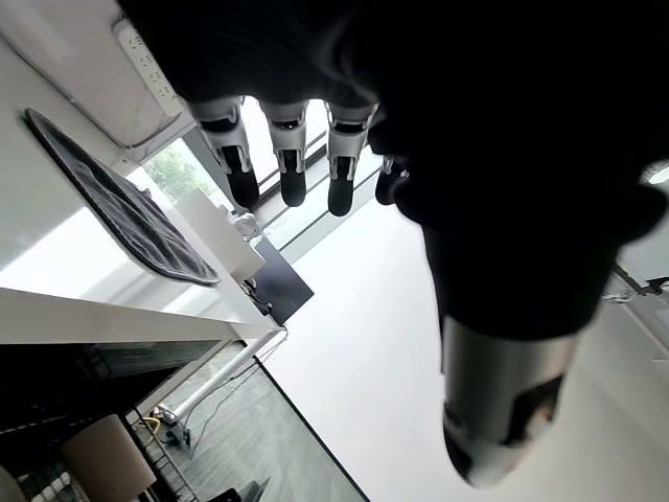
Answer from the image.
Say which is more distant from the camera: pixel (104, 88) or pixel (240, 54).
A. pixel (104, 88)
B. pixel (240, 54)
A
Camera distance of pixel (109, 442)?
A. 96.6 cm
B. 65.0 cm
C. 29.4 cm
D. 43.7 cm
D
how far apart pixel (145, 54) and pixel (240, 54)
A. 47.6 cm
B. 79.0 cm
C. 131.2 cm
B
Which object, pixel (145, 54) or pixel (48, 282), has more distance to the camera?
A. pixel (145, 54)
B. pixel (48, 282)
A
Please identify which of pixel (67, 288) and pixel (69, 103) is nearest the camera.
A. pixel (69, 103)
B. pixel (67, 288)
B
